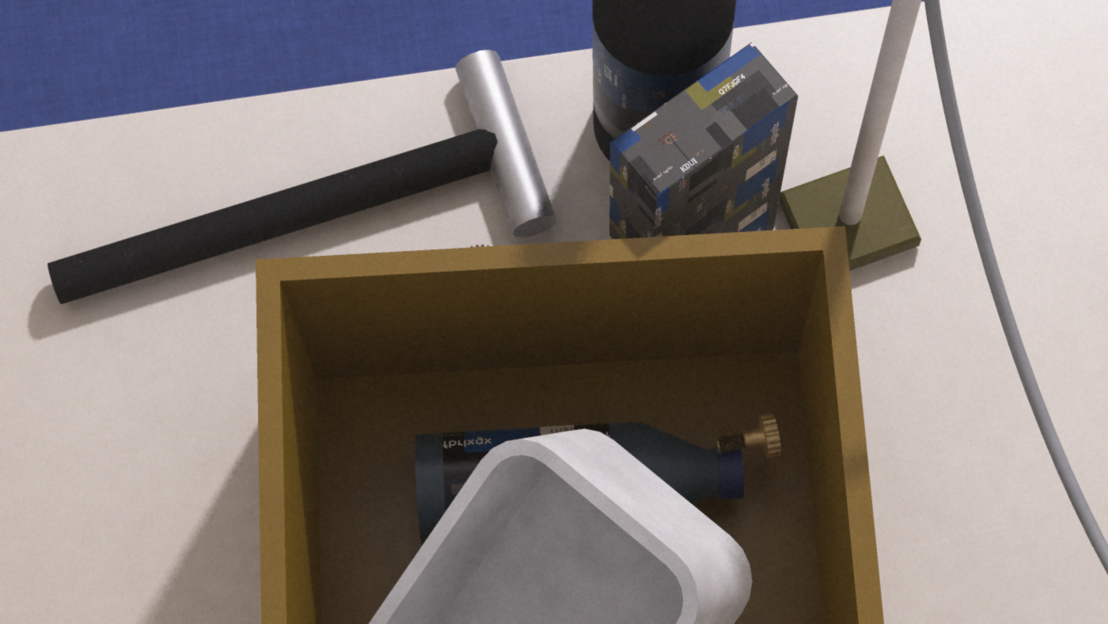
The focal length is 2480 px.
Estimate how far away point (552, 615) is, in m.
1.26
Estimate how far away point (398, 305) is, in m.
1.30
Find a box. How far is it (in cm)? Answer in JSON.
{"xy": [706, 155], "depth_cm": 124.8}
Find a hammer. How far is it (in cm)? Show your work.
Pixel: (340, 194)
Opposite edges: (60, 301), (527, 135)
Size in pixels = √((527 - 60)² + (301 - 135)²) = 496 px
Actual size ≈ 28.4 cm
Depth = focal length × actual size / size in pixels = 2480 × 28.4 / 496 = 142.0 cm
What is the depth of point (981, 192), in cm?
144.6
